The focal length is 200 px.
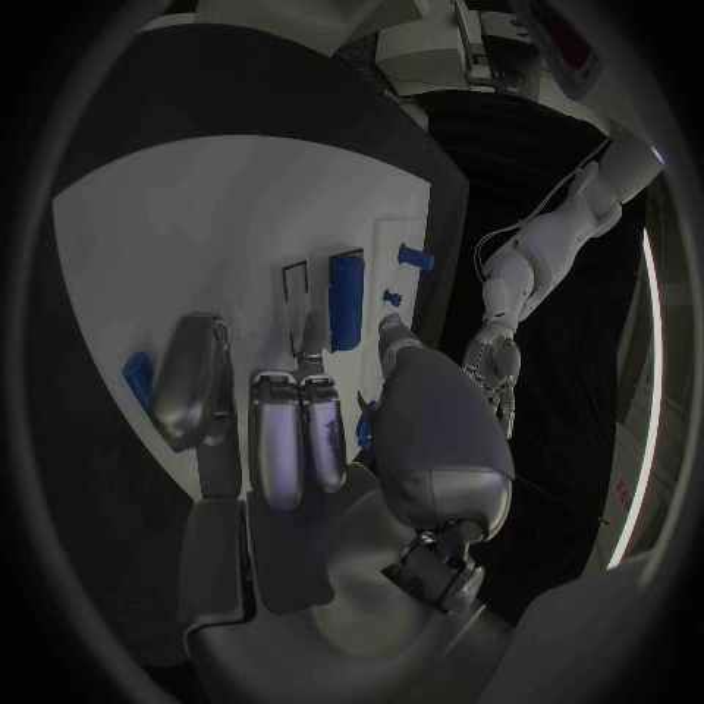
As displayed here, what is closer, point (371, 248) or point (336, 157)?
point (336, 157)

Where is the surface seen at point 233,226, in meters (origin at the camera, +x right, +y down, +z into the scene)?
(-0.063, -0.056, 0.092)

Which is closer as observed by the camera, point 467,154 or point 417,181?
point 417,181

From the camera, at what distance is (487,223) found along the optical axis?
0.800 m

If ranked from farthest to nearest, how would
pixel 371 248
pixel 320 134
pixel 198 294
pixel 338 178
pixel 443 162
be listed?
pixel 443 162 → pixel 371 248 → pixel 338 178 → pixel 320 134 → pixel 198 294

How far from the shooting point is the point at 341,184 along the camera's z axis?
13.8 cm

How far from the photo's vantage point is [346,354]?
22.0 cm

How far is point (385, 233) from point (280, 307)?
130 millimetres

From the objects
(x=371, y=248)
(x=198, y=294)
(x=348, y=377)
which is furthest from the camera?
(x=348, y=377)

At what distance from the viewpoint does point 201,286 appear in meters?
0.088

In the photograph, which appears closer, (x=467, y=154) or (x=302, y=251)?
(x=302, y=251)

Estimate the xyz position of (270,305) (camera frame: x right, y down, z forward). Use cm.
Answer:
(-5.2, -2.5, 12.7)

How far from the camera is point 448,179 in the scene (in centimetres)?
32.2

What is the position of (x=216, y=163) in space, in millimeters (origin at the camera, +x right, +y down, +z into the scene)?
(-68, -78, 71)

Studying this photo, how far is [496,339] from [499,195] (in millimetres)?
1099

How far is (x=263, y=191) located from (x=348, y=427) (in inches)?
10.20

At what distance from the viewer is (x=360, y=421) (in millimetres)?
305

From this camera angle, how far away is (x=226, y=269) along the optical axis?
0.317 feet

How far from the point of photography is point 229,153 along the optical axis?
0.243 ft

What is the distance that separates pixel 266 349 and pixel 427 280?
0.339 m

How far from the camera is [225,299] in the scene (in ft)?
0.332

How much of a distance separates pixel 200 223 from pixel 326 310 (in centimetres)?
10.0

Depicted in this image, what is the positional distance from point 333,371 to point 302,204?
13.4 cm
